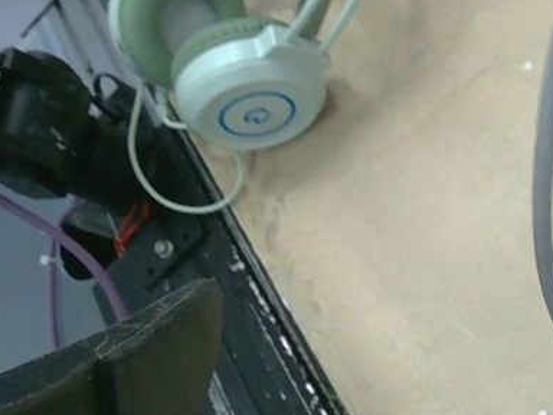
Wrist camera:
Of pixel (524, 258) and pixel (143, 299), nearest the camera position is pixel (524, 258).
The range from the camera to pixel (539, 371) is 31.6 cm.
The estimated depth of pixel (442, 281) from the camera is 36.8 cm.
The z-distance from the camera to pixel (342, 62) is 47.2 cm.
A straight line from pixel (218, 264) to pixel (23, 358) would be 21.4 cm long.
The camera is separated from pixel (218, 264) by 48.2 cm.
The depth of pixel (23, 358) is 58.1 cm.
